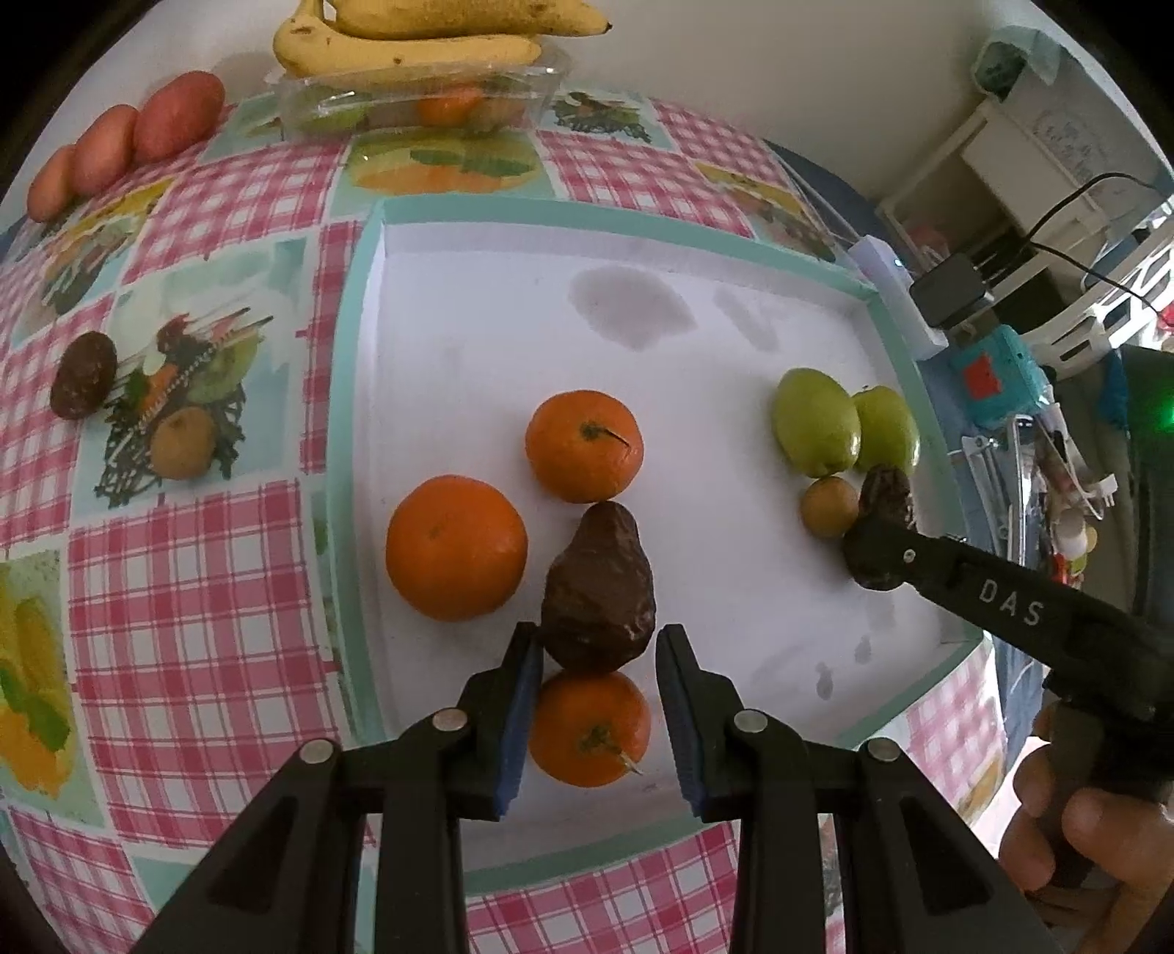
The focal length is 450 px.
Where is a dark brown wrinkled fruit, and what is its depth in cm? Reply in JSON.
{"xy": [596, 604], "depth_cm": 10.5}
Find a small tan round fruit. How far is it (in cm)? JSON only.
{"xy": [829, 505], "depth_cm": 17.1}
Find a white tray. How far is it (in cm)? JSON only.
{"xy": [467, 299], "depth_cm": 16.0}
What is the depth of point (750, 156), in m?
0.305
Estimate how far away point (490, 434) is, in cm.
14.9
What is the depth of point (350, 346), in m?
0.118
